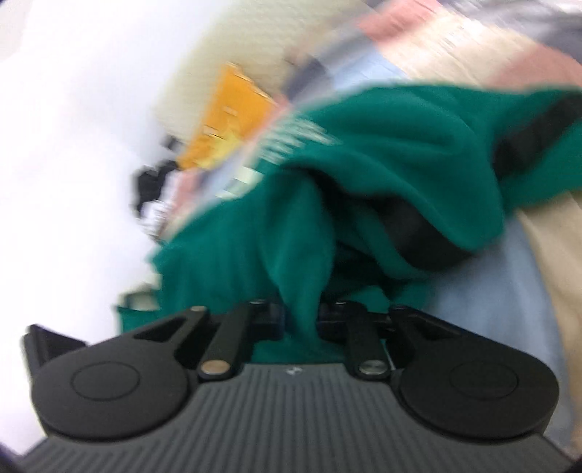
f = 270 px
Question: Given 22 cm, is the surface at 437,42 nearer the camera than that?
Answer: nope

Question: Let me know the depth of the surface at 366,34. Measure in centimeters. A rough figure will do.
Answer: 60 cm

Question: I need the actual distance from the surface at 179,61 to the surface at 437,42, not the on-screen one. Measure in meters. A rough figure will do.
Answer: 1.21 m

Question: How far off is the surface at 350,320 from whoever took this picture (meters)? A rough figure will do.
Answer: 0.08 m

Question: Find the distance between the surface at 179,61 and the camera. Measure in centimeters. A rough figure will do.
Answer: 110 cm

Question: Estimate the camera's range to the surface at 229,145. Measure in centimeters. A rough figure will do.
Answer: 104 cm

